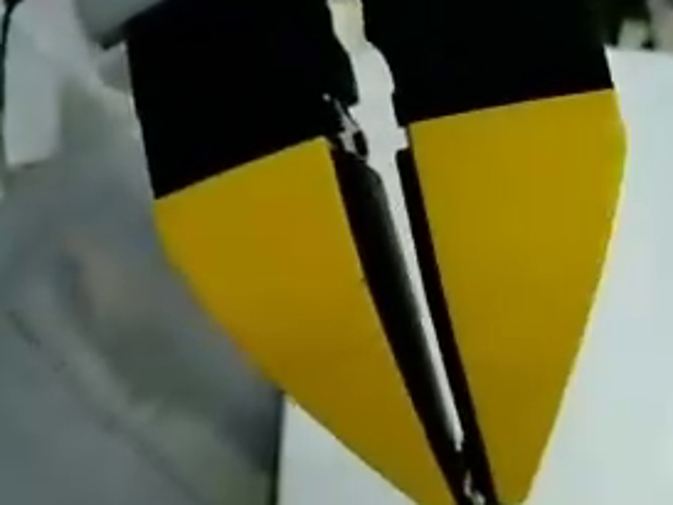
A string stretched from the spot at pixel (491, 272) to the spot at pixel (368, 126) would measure 448mm.
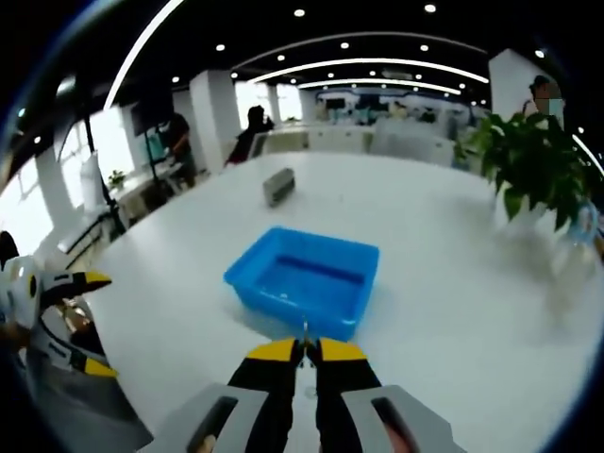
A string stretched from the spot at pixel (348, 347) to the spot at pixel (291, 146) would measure 3970mm.
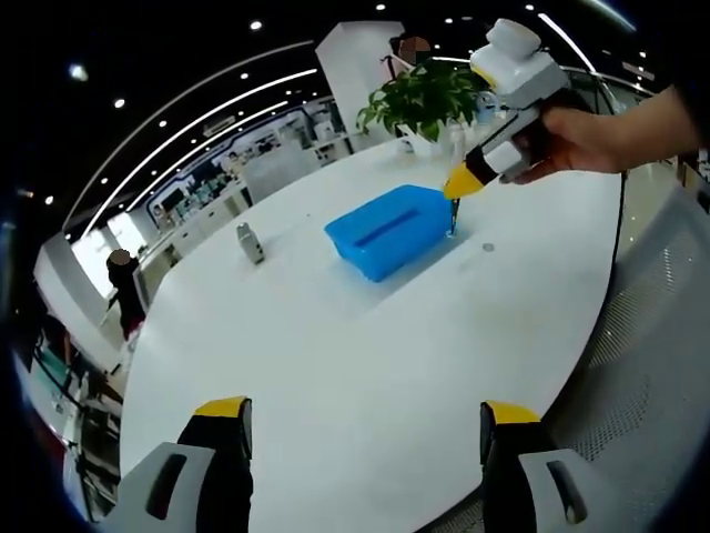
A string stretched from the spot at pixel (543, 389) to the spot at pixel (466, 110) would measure 739mm.
